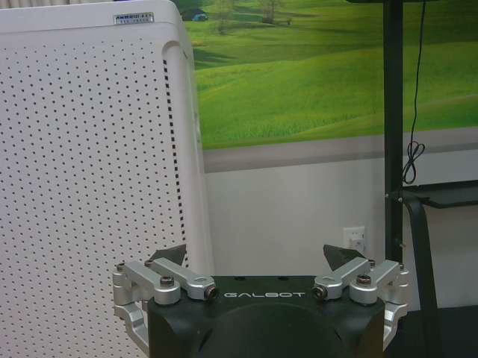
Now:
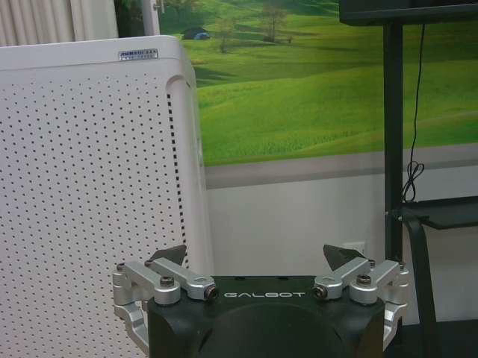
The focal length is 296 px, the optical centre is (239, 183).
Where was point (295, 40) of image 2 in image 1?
[294, 22]
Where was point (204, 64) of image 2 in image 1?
[203, 46]
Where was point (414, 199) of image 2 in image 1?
[415, 181]
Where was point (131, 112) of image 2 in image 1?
[126, 78]
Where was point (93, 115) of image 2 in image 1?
[88, 81]
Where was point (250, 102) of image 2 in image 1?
[249, 85]
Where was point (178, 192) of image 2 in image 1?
[175, 161]
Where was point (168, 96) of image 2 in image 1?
[164, 62]
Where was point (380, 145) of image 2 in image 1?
[380, 128]
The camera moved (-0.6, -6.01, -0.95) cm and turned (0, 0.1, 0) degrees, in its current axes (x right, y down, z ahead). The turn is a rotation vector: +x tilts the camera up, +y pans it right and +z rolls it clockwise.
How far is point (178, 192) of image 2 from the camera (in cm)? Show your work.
In image 1: (175, 161)
Lens distortion: small
With the camera's turn undone = (175, 161) rotated by (0, -0.1, 0) degrees = (174, 161)
Disparity in y = 161 - 192 = -31 px
Pixels from centre = 161 - 183 = -22 px
Depth = (focal length * move down - pixels from centre * move ahead) / disparity = (296 * (-6.01) - (-22) * (-0.95)) / (-31) = (-1778.96 - 20.9) / (-31) = -1799.86 / (-31) = 58.1 cm
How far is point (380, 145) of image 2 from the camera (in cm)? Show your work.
In image 1: (380, 128)
Lens distortion: small
With the camera's turn undone = (380, 128) rotated by (0, -0.1, 0) degrees = (379, 128)
Disparity in y = 128 - 145 = -17 px
Pixels from centre = 128 - 183 = -55 px
Depth = (focal length * move down - pixels from centre * move ahead) / disparity = (296 * (-6.01) - (-55) * (-0.95)) / (-17) = (-1778.96 - 52.25) / (-17) = -1831.21 / (-17) = 107.7 cm
